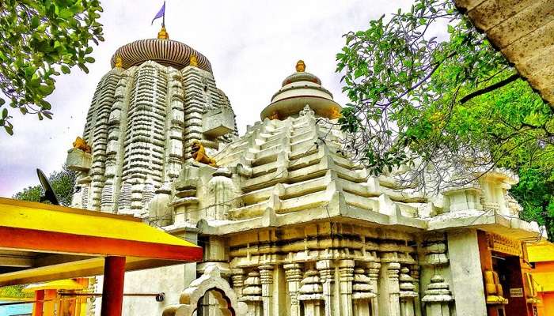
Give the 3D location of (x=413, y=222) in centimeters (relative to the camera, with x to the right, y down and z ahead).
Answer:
(268, 127, 863)

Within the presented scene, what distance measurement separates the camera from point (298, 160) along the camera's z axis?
31.9 ft

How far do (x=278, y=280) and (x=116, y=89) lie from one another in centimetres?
1629

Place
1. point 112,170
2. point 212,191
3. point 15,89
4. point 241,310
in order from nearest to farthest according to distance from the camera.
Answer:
point 15,89, point 241,310, point 212,191, point 112,170

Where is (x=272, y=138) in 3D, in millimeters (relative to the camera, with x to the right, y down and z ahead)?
(-113, -504, 11445)

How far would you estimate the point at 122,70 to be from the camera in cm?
2319

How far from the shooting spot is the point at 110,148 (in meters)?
19.7

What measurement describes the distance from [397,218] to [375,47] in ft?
15.1

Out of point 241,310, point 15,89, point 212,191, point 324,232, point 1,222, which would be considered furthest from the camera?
point 212,191

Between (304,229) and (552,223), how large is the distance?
40.6 ft

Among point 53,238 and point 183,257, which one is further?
point 183,257

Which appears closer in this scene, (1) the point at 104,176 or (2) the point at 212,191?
(2) the point at 212,191

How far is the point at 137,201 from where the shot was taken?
1698 centimetres

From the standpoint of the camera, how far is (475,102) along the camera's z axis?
33.7 feet

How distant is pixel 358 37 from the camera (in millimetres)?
4508

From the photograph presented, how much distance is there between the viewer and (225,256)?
9.15m

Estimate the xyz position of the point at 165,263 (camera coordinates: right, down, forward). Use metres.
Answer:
(-1.25, 1.18, 4.91)

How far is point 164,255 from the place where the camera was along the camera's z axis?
4184 millimetres

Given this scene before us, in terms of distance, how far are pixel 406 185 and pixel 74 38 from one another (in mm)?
7828

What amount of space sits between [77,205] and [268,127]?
44.6 ft

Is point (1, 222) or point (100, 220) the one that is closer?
point (1, 222)

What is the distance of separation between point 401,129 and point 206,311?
4.39 m

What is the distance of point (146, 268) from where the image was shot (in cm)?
530
